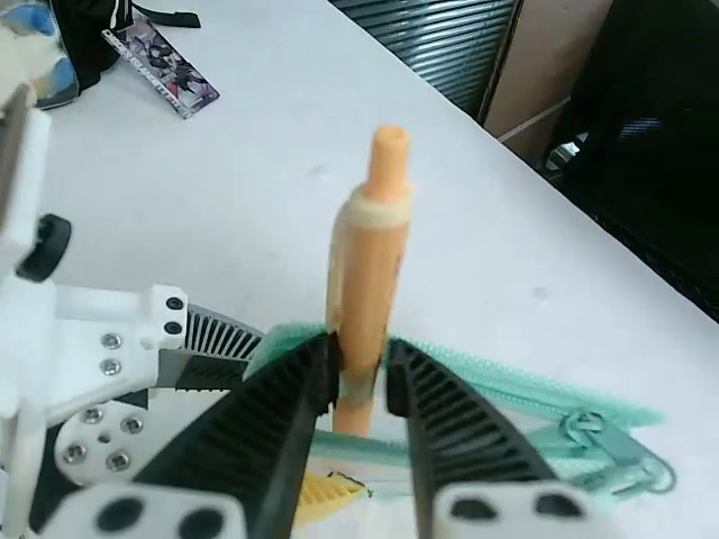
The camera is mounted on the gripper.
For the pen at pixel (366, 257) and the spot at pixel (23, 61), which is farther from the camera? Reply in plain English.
The spot at pixel (23, 61) is further.

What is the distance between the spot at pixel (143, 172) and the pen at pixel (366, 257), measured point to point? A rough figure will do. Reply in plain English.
35 centimetres or so.

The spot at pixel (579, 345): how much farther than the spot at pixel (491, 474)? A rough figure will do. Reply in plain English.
Estimated 32 centimetres.

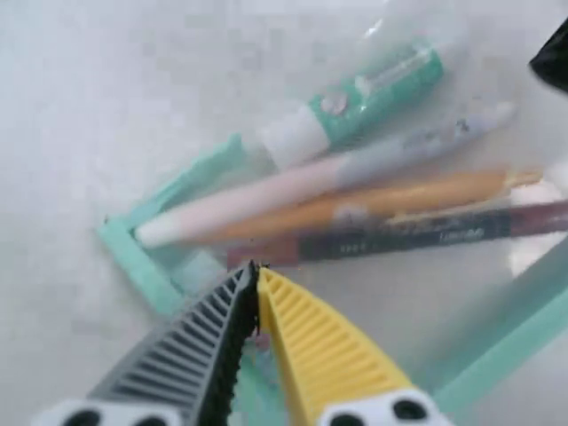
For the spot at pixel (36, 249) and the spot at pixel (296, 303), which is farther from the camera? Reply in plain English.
The spot at pixel (36, 249) is further.

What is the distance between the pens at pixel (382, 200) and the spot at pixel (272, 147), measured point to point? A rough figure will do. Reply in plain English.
5 centimetres or so.

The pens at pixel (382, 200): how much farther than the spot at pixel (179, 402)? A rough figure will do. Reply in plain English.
Estimated 8 centimetres.

